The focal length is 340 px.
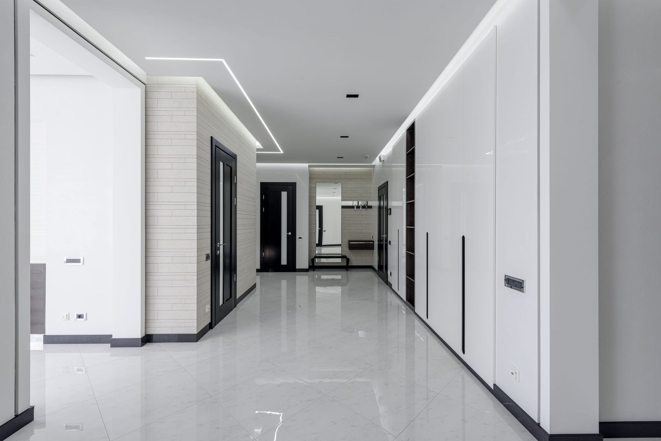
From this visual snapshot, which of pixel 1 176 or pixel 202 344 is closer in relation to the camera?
pixel 1 176

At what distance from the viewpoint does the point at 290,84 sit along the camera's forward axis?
4.02m

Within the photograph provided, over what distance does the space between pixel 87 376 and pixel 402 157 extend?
5062 mm

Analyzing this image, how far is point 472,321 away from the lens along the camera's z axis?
3143mm

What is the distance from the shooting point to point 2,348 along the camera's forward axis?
2.18m

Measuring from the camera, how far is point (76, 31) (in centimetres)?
288

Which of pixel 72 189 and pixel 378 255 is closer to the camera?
pixel 72 189

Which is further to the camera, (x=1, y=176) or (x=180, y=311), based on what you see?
(x=180, y=311)

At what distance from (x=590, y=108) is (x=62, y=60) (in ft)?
15.5

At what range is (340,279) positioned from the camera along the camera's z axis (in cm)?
864

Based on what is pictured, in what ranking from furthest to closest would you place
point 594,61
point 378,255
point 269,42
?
point 378,255 > point 269,42 > point 594,61

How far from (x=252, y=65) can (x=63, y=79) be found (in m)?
2.34

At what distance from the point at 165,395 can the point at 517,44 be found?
12.3 ft

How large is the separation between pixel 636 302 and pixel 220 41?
3717 mm

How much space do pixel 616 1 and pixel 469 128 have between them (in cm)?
126

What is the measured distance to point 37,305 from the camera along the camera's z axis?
3.96 meters

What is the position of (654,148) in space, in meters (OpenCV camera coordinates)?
(2.07, -0.46, 2.20)

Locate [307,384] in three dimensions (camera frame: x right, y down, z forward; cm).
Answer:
(-19, 142, 296)

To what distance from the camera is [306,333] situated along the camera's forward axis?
4.38 m

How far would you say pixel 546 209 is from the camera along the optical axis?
2.09 meters

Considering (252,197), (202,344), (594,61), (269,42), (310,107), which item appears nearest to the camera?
(594,61)

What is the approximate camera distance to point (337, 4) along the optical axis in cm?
252

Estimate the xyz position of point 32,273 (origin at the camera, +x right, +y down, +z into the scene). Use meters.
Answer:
(-3.43, 0.61, 3.95)
